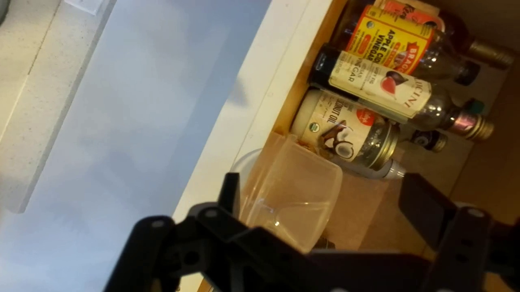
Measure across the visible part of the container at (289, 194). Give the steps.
True span: about 7.7 cm
Edges: (251, 171), (331, 210)
Span in pixels = sqrt((331 - 251)^2 + (210 - 171)^2) = 89 px
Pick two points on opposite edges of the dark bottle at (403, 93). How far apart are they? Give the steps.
True span: about 5.1 cm
Edges: (394, 120), (410, 76)
Span in pixels = sqrt((410 - 394)^2 + (120 - 76)^2) = 47 px
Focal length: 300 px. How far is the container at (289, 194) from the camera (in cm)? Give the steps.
Distance from the camera = focal length * true span / span in pixels = 300 * 7.7 / 89 = 26.0 cm
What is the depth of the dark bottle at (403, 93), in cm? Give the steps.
Distance from the camera = focal length * true span / span in pixels = 300 * 5.1 / 47 = 32.6 cm
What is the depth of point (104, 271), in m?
0.574
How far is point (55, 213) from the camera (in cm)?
59.5
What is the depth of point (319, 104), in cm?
39.3
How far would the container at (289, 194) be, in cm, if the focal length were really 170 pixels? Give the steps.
Distance from the camera = focal length * true span / span in pixels = 170 * 7.7 / 89 = 14.7 cm
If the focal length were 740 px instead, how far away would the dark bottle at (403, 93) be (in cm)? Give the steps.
Distance from the camera = focal length * true span / span in pixels = 740 * 5.1 / 47 = 80.3 cm
